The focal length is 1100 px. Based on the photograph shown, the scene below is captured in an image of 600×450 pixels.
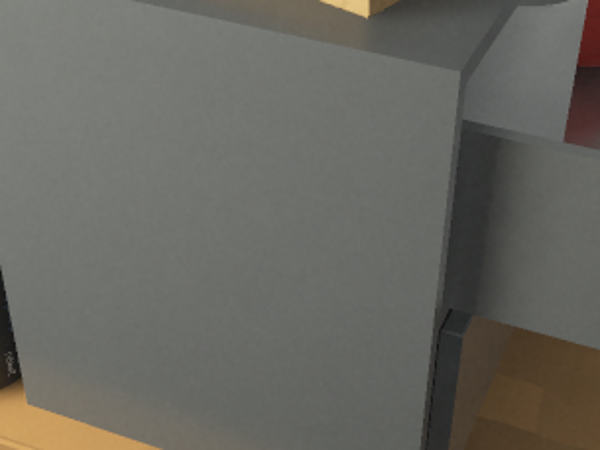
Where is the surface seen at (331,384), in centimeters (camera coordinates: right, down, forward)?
(1.7, 8.4, 58.0)

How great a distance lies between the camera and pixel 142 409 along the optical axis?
0.657m

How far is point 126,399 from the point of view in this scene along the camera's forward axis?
658 mm

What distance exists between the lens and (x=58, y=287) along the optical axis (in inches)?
24.69

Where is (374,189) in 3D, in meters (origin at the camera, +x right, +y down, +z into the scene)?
(0.034, -0.016, 0.499)

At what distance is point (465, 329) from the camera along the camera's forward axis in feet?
1.813

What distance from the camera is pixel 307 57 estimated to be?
475 mm

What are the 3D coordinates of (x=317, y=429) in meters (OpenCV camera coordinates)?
(0.010, 0.112, 0.604)

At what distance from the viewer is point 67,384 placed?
2.208 ft

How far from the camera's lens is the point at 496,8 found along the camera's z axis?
0.499 metres

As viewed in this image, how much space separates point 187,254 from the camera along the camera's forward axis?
0.570m

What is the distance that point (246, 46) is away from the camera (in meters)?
0.485
